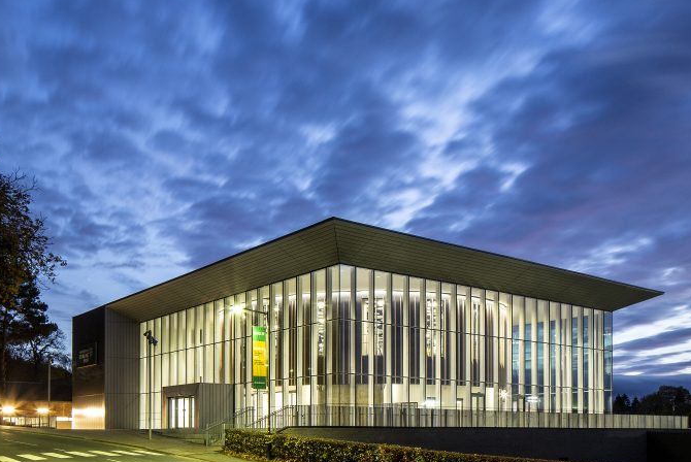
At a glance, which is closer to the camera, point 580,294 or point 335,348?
point 335,348

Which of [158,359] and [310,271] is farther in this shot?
[158,359]

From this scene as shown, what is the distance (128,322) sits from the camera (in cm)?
6934

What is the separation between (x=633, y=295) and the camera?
6455 centimetres

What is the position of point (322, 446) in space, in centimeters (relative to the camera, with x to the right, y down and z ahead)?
(-84, 769, 2965)

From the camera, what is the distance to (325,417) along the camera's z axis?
41.8 meters

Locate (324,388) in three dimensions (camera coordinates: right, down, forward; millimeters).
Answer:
(-1229, 9058, 47765)

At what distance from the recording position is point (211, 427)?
4599 cm

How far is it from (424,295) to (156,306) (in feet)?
77.2

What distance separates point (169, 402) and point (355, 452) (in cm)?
3182

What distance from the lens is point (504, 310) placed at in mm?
57363

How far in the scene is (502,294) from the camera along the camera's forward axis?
57.5 m

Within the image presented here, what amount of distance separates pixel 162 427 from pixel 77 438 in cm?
1263

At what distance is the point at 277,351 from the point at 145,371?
20.4 metres

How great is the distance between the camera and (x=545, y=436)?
1885 inches

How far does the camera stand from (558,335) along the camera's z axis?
60.8 meters

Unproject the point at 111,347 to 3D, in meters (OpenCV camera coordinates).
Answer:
(-19.46, 9.68, 67.98)

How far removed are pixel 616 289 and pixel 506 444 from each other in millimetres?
21648

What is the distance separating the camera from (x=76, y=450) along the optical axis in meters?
38.6

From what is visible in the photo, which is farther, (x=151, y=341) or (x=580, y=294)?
(x=580, y=294)

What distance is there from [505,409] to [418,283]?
11.0 m
